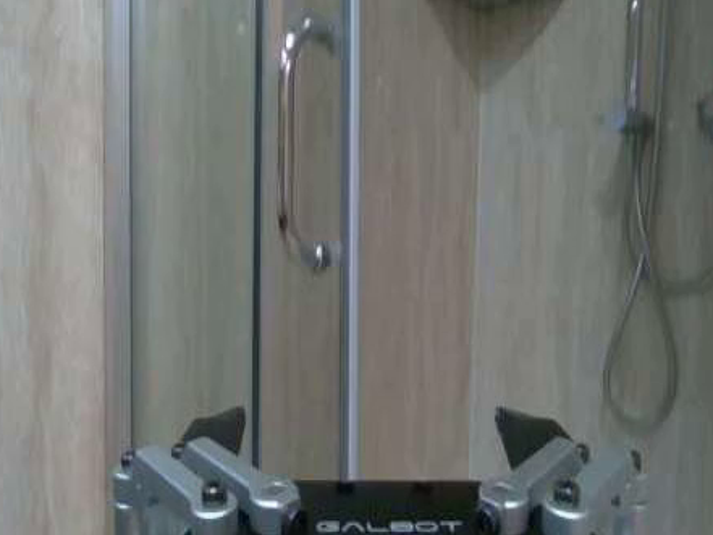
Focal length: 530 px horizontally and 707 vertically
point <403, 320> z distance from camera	116 cm.
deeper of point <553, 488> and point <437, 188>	Point <437, 188>.
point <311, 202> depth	44 cm.
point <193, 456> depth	15 cm.
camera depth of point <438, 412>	126 cm.
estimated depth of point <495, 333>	126 cm.
